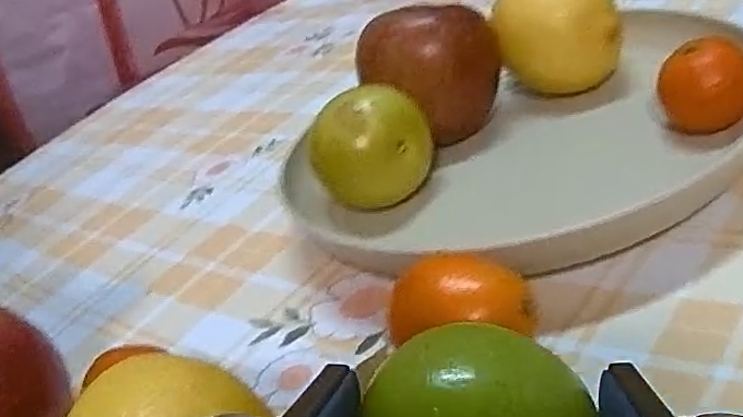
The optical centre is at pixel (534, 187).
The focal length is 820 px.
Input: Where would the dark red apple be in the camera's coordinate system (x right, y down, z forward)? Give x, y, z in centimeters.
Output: [-2.0, -5.0, 32.2]
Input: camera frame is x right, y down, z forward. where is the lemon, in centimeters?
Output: [3.2, -6.8, 33.9]
